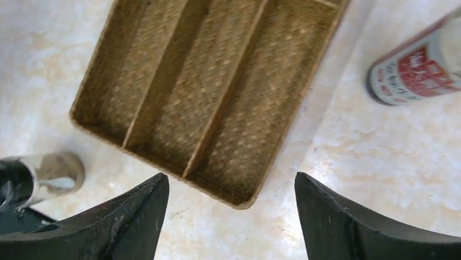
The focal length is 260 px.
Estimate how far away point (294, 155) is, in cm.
35.3
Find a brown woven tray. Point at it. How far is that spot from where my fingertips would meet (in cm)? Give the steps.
Where the fingertips would meet: pixel (231, 177), depth: about 14.9 cm
Brown woven tray: pixel (205, 61), depth: about 36.0 cm
Forward = object depth - fingertip depth = 36.0 - 14.9 = 21.1 cm
Right of the fingertips: about -4.2 cm
Down from the fingertips: about -13.1 cm
Distance = sqrt(forward^2 + right^2 + down^2) = sqrt(21.1^2 + (-4.2)^2 + (-13.1)^2) = 25.2 cm
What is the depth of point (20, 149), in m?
0.401
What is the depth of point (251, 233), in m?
0.364
